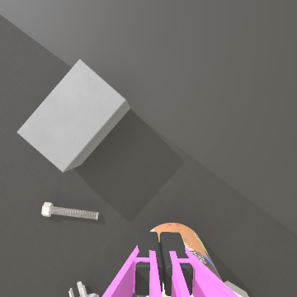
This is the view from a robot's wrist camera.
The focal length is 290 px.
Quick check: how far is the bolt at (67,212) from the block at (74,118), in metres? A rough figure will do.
Roughly 0.11 metres.

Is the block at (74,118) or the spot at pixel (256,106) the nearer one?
The block at (74,118) is in front.

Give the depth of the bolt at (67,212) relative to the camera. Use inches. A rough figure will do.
The depth is 11 inches.

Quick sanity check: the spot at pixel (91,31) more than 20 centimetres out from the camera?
Yes.

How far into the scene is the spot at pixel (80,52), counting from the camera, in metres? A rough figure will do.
0.29 metres.

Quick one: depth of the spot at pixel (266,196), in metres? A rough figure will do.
0.30 metres.

